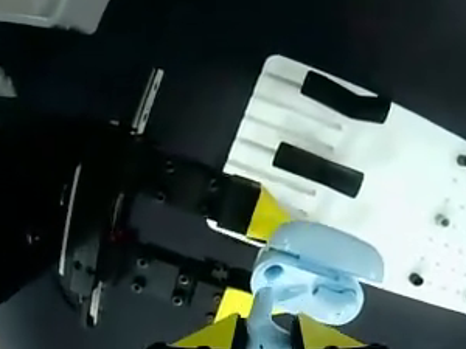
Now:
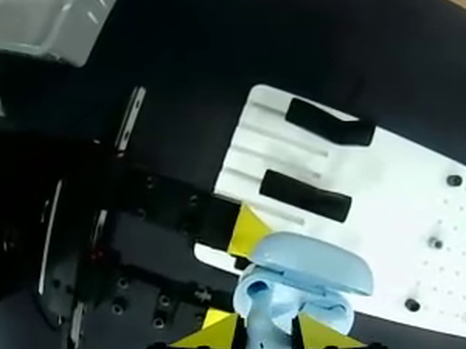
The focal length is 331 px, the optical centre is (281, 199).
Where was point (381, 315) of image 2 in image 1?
[386, 288]
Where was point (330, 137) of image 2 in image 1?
[344, 111]
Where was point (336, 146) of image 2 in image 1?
[350, 120]
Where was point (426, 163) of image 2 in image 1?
[438, 142]
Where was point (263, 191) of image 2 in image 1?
[276, 163]
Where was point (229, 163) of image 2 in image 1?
[243, 134]
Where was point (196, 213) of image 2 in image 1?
[215, 199]
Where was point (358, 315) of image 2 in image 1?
[367, 292]
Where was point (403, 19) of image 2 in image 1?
out of view
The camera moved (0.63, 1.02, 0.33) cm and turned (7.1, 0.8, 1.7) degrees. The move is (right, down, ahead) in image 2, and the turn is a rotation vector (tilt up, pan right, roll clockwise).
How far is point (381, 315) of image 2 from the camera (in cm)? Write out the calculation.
Same point in image 1: (386, 288)
Lens distortion: too large to triangulate
Depth by eye ~ 27.6 cm
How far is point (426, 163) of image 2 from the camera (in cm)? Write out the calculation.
Same point in image 1: (438, 142)
Lens distortion: too large to triangulate
Depth by eye ~ 27.7 cm
